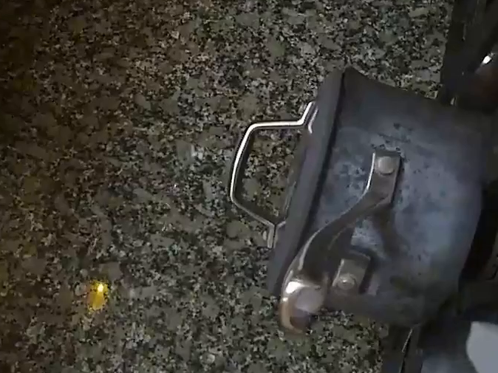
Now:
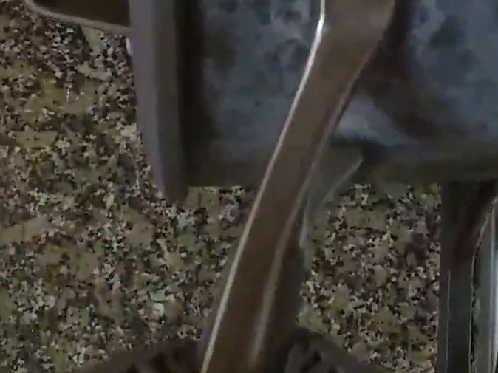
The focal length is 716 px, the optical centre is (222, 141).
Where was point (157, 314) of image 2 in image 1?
[210, 360]
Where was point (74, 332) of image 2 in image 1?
[157, 360]
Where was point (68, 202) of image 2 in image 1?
[171, 282]
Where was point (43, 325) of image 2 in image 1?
[139, 351]
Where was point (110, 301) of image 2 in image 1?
[183, 347]
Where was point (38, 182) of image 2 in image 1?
[156, 265]
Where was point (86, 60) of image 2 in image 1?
[201, 202]
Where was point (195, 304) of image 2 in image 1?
[234, 360]
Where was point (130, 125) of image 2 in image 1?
[218, 246]
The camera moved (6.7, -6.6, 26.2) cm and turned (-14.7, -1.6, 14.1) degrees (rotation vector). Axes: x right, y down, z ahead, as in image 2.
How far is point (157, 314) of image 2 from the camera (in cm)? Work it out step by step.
Same point in image 1: (210, 360)
Lens distortion: small
With the camera's turn undone = (210, 360) rotated by (14.7, 1.6, -14.1) degrees = (259, 166)
Shift in y = 166 - 314 = -148 px
Pixels from centre = 166 - 141 = 25 px
Depth = (focal length * move down - pixels from centre * move ahead) / shift = (716 * (-6.6) - 25 * 26.2) / (-148) = (-4725.6 - 655) / (-148) = -5380.6 / (-148) = 36.4 cm
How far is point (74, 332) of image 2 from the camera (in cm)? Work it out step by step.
Same point in image 1: (157, 360)
Lens distortion: small
With the camera's turn undone = (157, 360) rotated by (14.7, 1.6, -14.1) degrees = (210, 178)
Shift in y = 178 - 332 = -154 px
Pixels from centre = 178 - 141 = 37 px
Depth = (focal length * move down - pixels from centre * move ahead) / shift = (716 * (-6.6) - 37 * 26.2) / (-154) = (-4725.6 - 969.4) / (-154) = -5695 / (-154) = 37.0 cm
